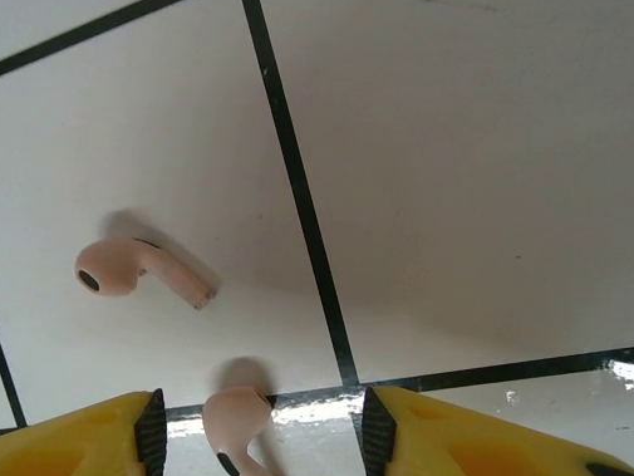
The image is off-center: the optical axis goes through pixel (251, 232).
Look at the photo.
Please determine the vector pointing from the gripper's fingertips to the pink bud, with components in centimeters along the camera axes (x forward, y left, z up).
(2.6, 0.4, -1.5)
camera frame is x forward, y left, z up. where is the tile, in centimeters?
(10.3, -4.2, 1.1)
